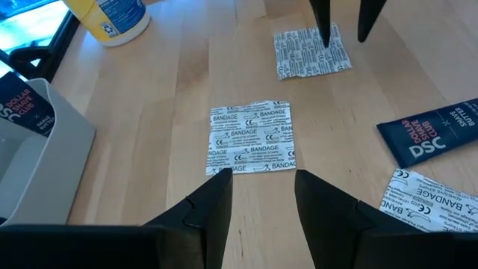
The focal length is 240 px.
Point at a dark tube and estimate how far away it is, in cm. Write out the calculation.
Location: (427, 134)
Edge pixels: (427, 112), (438, 154)
Apparent span = sqrt((438 - 427)**2 + (154 - 112)**2) = 43 px
Physical span ~ 3.8 cm
Distance = focal length * physical span / apparent span = 240 * 3.8 / 43 = 21.2 cm
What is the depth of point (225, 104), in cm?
28.9
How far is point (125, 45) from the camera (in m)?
0.42
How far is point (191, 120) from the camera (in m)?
0.29
